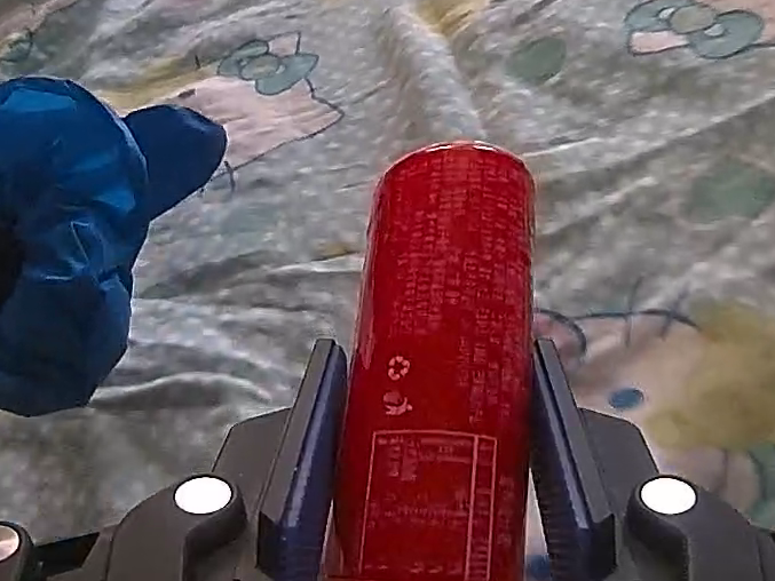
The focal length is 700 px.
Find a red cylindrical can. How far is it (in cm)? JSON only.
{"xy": [424, 556], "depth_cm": 8.4}
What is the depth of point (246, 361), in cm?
16.5
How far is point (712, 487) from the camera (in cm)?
12.2
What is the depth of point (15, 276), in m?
0.119
